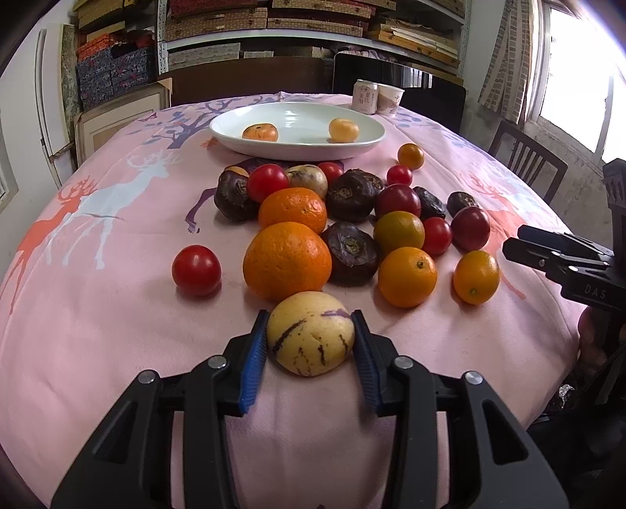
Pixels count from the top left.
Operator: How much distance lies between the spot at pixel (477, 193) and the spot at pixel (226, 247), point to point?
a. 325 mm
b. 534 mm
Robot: a
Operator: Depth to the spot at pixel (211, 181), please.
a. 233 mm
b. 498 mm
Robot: a
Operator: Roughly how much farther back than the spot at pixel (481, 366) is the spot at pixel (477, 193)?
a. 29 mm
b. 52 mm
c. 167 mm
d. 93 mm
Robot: c
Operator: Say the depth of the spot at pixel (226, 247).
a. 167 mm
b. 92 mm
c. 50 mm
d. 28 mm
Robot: a
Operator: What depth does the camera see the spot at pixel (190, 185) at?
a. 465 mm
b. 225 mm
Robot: b
